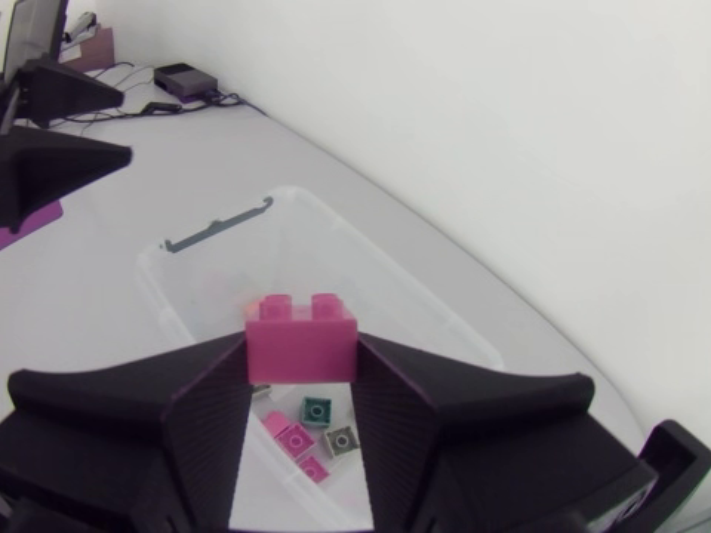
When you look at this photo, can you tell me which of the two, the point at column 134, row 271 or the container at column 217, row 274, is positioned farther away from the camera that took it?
the point at column 134, row 271
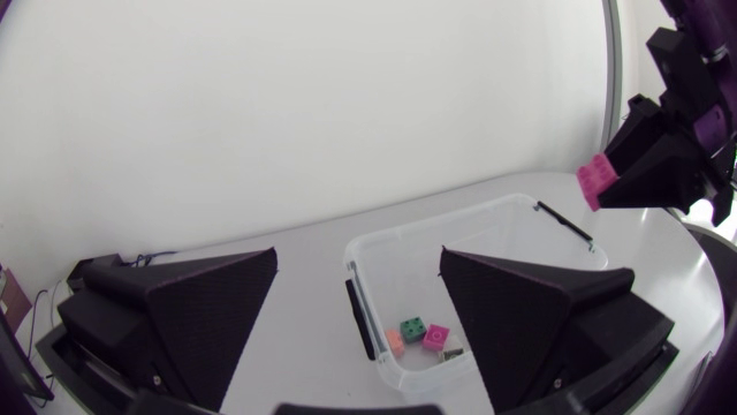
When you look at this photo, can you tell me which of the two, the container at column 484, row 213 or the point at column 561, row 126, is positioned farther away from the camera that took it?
the point at column 561, row 126
